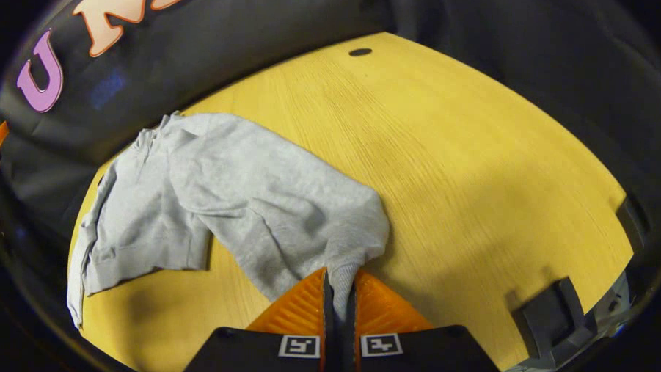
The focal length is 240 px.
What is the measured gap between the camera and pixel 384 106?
316 mm

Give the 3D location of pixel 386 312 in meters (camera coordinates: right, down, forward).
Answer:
(0.025, 0.068, 0.093)

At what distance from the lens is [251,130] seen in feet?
1.038

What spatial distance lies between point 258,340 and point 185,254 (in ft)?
0.749

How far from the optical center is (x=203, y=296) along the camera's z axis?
20.4 cm

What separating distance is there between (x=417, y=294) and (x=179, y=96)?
72.9 cm

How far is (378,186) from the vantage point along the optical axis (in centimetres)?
23.4

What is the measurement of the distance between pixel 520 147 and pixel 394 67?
0.293 metres

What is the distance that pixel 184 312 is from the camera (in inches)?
7.63

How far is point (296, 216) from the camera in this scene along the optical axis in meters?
0.213

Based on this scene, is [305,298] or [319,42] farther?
[319,42]

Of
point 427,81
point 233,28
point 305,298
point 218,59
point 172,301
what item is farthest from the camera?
point 218,59

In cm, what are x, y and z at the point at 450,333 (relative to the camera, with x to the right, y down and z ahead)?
(4.4, 6.4, 6.4)

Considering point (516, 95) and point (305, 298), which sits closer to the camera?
point (305, 298)

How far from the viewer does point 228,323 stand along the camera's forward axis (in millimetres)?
179

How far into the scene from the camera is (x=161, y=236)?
26.0 centimetres

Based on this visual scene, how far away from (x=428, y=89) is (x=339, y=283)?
0.335 metres
